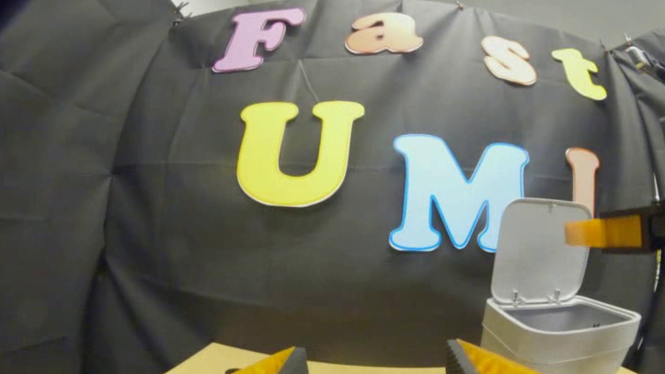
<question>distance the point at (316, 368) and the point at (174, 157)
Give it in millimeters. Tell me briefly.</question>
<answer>The distance from the point at (316, 368) to the point at (174, 157) is 849 mm.</answer>
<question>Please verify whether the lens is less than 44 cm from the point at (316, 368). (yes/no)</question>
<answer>No</answer>
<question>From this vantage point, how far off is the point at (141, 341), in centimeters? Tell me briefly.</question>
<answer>Measured from the camera, the point at (141, 341) is 75.5 cm away.</answer>
